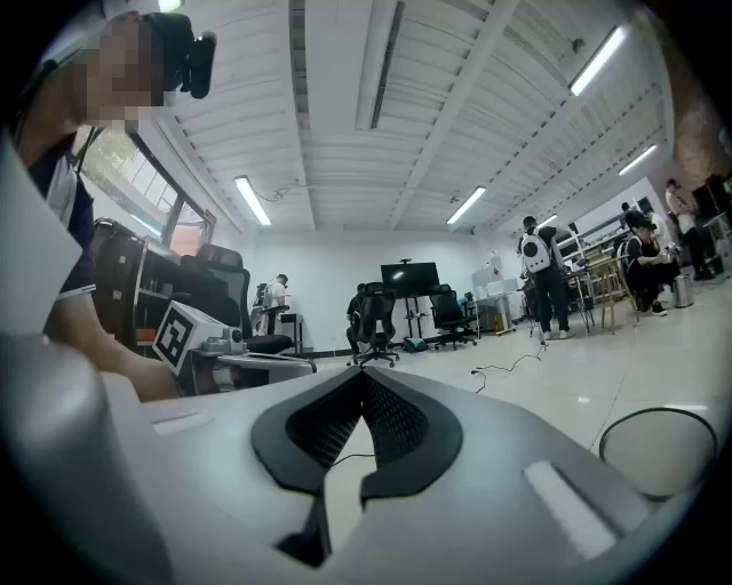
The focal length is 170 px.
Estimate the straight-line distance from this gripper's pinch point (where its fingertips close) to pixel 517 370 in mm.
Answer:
1677

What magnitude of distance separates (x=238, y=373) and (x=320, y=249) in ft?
12.380

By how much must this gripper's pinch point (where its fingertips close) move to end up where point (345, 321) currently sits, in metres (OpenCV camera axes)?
(-0.376, 0.645, 3.311)

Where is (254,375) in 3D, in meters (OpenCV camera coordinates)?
(-0.114, 0.092, 0.149)

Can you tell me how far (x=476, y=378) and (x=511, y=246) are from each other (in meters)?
5.318

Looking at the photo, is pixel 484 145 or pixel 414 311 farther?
pixel 414 311

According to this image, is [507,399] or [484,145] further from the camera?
[484,145]

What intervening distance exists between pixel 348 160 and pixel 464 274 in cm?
369.6

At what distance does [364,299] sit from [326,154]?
2181mm

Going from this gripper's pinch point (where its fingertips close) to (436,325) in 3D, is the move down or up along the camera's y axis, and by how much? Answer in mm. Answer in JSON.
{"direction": "down", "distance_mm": 604}

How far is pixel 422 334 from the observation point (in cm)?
341.0

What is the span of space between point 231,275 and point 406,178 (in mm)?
3006

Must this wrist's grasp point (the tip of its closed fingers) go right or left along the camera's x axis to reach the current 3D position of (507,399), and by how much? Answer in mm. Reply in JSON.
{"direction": "right", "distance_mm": 824}

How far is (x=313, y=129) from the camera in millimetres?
1707

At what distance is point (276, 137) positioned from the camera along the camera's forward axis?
5.607 ft

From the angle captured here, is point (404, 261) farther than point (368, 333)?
Yes

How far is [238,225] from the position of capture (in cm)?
297.2

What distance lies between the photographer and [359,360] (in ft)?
8.100

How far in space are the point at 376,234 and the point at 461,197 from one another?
6.878 ft

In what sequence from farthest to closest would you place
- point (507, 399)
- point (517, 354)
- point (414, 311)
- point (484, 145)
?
point (414, 311)
point (484, 145)
point (517, 354)
point (507, 399)

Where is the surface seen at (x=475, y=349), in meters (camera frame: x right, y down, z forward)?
(1.590, 0.898, 2.167)

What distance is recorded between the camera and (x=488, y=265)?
11.850 ft

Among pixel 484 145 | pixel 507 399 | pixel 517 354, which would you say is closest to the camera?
pixel 507 399

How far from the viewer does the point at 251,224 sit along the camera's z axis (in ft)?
11.021

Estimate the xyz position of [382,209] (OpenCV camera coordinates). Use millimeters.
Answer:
(379, -1670, 3527)

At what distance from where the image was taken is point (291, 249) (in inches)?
141.57

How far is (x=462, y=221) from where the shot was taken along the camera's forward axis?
3.977 m
